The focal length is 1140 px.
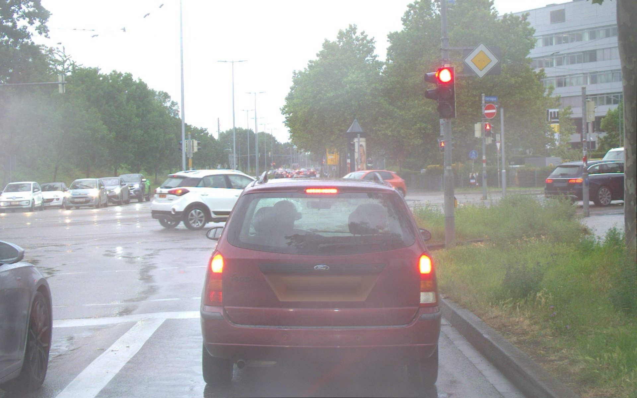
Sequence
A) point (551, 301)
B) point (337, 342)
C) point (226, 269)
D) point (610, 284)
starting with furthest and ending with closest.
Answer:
1. point (610, 284)
2. point (551, 301)
3. point (226, 269)
4. point (337, 342)

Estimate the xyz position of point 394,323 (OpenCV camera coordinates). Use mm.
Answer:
(502, 816, 7261)

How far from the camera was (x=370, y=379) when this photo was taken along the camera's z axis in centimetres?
799

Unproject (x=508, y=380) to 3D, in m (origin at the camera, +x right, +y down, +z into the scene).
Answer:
(1.39, 1.33, 8.25)

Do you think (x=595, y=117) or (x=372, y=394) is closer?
(x=372, y=394)

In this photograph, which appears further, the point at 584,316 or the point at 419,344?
the point at 584,316

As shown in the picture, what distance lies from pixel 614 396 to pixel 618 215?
1.68m

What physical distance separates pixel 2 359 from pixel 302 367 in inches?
72.8

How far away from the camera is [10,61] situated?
65152 mm

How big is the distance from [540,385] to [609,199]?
1.44m

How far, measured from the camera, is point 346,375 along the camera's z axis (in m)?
8.11

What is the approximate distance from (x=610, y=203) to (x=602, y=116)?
626mm

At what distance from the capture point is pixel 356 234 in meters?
7.29

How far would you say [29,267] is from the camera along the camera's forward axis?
7.62 meters

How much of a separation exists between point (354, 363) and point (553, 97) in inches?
99.8

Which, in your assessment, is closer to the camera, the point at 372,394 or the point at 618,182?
the point at 372,394

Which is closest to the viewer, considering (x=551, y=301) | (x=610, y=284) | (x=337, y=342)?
(x=337, y=342)

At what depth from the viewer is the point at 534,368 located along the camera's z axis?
8.28m

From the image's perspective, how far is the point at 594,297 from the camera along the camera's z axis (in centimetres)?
1094

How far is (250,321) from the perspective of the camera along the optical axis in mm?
7403

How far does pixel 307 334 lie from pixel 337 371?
301 mm

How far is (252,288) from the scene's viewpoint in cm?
734

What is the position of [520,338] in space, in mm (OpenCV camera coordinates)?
(1748, 1215, 9721)
